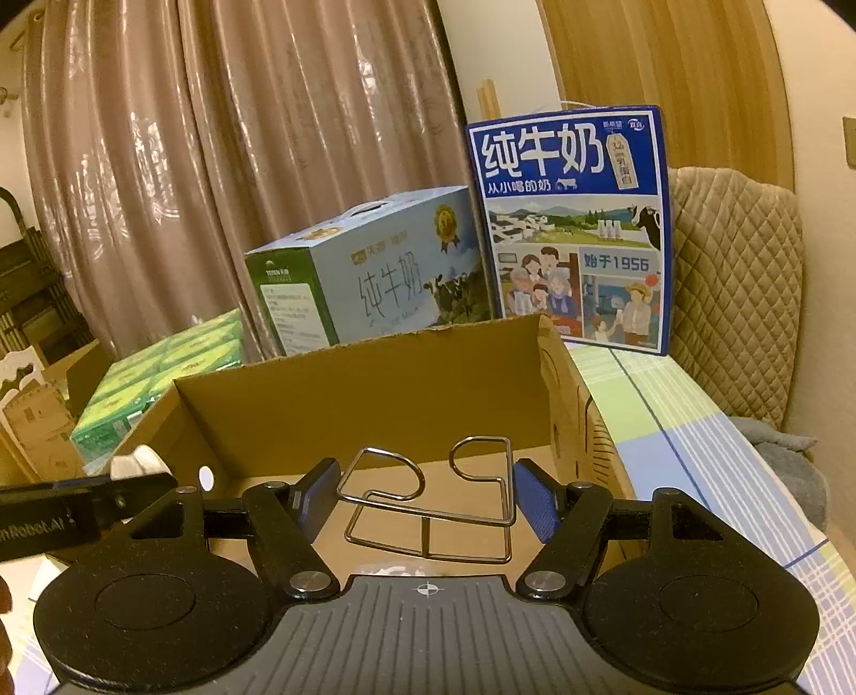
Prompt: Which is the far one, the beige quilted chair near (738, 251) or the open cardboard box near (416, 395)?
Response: beige quilted chair

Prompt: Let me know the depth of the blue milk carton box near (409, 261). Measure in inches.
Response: 16.4

